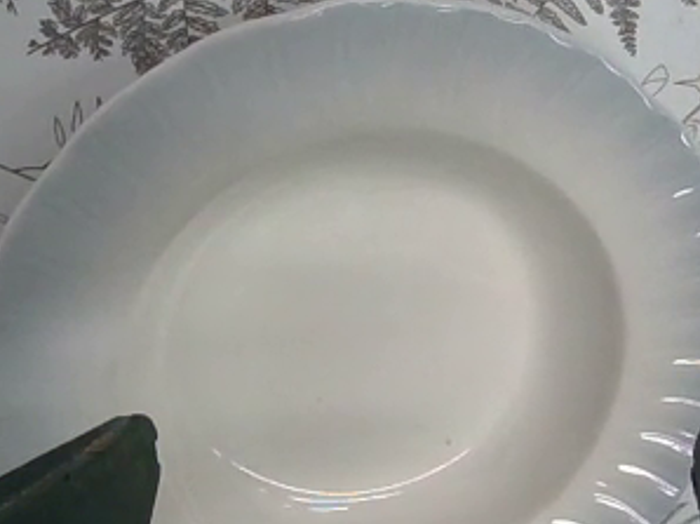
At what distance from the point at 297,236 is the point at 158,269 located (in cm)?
3.5

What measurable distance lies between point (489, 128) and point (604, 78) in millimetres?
26

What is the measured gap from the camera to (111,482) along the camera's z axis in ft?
0.43

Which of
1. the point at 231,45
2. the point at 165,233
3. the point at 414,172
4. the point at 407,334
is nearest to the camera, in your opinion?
the point at 231,45

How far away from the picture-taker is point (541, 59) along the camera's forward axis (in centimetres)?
18.9

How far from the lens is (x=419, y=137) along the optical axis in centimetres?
20.3

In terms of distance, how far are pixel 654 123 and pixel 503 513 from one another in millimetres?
116

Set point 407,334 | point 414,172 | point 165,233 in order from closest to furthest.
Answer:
point 165,233 < point 414,172 < point 407,334

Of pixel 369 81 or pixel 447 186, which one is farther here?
pixel 447 186

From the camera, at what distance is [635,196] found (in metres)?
0.21

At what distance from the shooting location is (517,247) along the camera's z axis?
234mm

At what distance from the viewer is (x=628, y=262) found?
0.22 meters

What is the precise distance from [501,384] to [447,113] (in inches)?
3.51

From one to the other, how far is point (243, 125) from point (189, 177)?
0.050 ft

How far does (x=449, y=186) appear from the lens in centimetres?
22.2

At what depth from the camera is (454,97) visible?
194mm

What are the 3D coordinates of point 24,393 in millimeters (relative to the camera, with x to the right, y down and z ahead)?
(-68, 28, 198)

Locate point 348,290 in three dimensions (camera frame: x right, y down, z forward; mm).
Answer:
(0, 7, 232)

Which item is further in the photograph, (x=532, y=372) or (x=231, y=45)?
(x=532, y=372)

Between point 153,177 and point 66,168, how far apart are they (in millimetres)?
16

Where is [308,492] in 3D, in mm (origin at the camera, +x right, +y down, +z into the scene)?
(-11, 64, 253)

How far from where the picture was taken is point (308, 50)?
0.18 m
